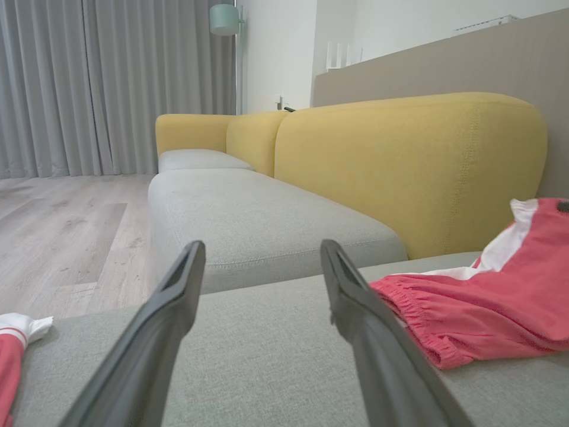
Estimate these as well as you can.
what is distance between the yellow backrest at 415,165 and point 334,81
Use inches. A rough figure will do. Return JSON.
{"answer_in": 42}
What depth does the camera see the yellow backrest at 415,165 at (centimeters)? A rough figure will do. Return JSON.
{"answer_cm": 78}
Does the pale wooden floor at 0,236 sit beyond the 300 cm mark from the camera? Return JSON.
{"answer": false}
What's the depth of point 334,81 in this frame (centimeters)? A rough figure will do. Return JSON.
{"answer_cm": 164}
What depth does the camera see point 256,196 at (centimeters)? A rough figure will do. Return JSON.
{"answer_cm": 91}
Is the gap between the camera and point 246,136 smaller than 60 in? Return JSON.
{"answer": false}
